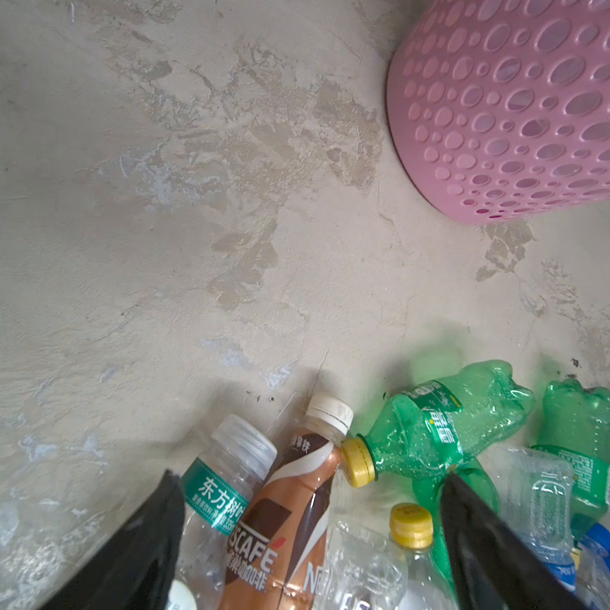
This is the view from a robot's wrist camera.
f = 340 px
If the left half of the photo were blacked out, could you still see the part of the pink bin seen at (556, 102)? yes
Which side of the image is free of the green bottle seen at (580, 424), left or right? left
